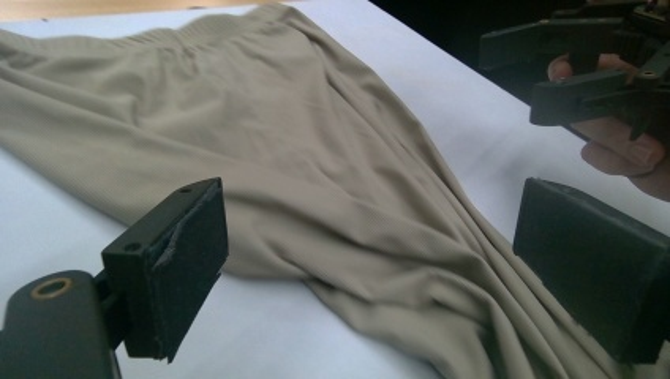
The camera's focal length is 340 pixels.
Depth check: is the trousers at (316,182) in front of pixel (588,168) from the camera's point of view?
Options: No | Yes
Yes
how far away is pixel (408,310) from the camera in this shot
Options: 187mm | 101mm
187mm
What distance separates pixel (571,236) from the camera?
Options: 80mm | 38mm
80mm
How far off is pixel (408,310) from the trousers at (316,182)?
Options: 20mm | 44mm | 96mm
96mm
